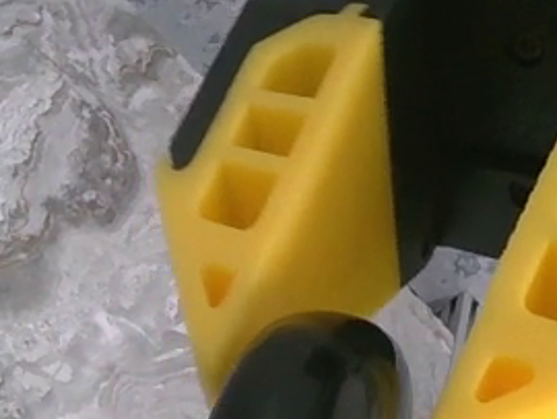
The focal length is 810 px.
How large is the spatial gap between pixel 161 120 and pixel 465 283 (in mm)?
352

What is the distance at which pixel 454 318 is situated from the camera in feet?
2.491

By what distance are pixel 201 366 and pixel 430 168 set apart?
0.231 ft

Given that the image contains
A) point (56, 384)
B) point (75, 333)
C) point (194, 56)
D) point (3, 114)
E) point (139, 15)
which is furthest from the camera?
point (194, 56)

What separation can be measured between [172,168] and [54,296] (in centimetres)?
33.4

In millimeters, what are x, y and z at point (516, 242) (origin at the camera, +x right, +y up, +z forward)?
(29, -4, 100)

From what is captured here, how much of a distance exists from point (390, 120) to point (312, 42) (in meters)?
0.019

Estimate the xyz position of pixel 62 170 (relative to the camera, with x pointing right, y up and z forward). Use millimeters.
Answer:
(-133, 24, 496)

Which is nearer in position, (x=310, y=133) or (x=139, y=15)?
(x=310, y=133)

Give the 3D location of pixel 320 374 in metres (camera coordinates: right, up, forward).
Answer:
(0.004, -0.017, 0.084)

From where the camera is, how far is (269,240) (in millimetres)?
111

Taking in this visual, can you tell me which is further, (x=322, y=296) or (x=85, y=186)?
(x=85, y=186)

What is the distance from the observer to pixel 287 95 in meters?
0.124

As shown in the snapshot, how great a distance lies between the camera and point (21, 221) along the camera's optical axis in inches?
17.70

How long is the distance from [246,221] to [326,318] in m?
0.033

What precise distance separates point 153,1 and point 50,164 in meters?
0.302

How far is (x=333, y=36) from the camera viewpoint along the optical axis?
0.127 m

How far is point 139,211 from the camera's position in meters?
0.524

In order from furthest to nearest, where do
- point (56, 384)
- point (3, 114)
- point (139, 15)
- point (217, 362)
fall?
point (139, 15)
point (3, 114)
point (56, 384)
point (217, 362)

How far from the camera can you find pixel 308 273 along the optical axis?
0.119 meters

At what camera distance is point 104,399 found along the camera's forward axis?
0.418m

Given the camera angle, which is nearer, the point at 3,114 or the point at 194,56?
the point at 3,114

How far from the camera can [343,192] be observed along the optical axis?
124mm
